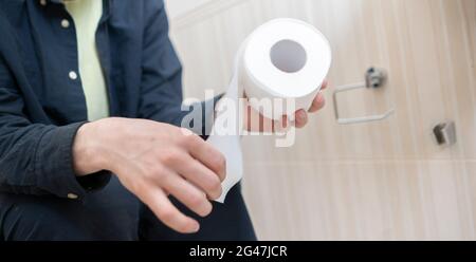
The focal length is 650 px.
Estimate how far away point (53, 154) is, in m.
0.996
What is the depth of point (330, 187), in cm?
138.8
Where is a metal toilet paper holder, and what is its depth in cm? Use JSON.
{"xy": [370, 83], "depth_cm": 125.2}
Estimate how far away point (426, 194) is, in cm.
120.5
